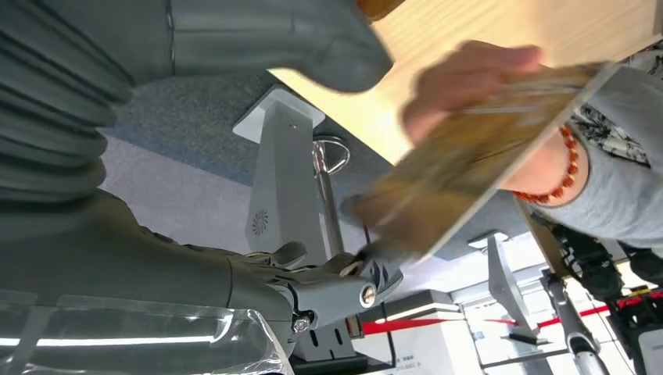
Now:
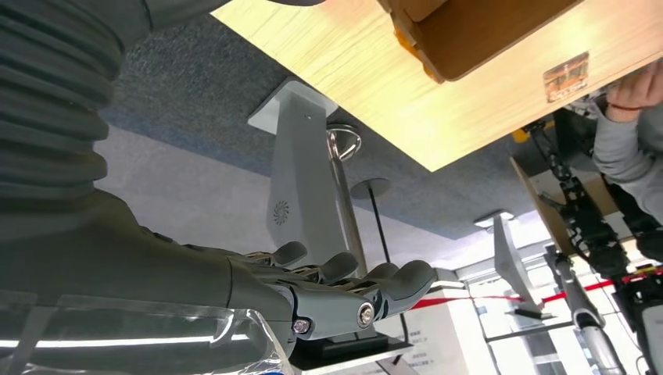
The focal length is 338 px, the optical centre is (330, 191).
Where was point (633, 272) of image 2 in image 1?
[628, 294]
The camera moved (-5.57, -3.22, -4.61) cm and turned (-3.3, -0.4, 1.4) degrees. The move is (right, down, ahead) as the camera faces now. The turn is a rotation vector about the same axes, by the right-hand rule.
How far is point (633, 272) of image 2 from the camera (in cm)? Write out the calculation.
In image 1: (628, 294)
Lens distortion: small
Without the rotation = (628, 294) rotated by (3.3, 0.4, -1.4) degrees = (630, 266)
Shift in y = 266 - 272 = -6 px, too small to triangulate
Depth by eye ≈ 148.4 cm
